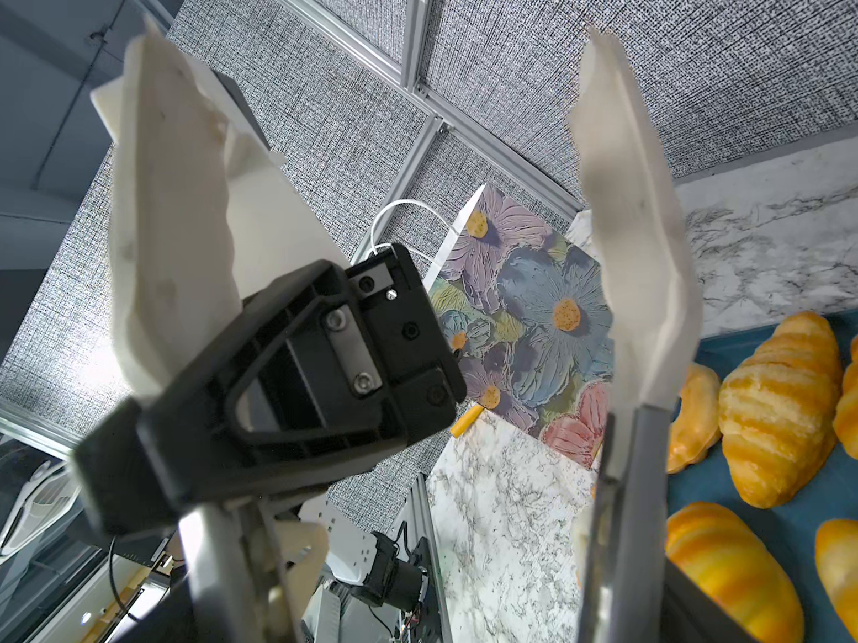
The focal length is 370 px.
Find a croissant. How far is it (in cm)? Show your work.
Position in the image: (778, 396)
Opposite edges: (769, 506), (786, 319)
Size in pixels = √((786 − 769)² + (506 − 319)²) = 188 px
Physical size ≈ 13.1 cm
Distance from the camera = focal length × physical size ÷ size in pixels = 370 × 13.1 ÷ 188 = 25.8 cm
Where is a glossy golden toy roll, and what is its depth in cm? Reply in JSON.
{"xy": [715, 548], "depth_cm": 24.1}
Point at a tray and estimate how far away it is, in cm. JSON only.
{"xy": [844, 490], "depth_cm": 23.3}
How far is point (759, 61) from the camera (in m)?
0.39
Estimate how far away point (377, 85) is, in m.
0.84
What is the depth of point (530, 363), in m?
0.42
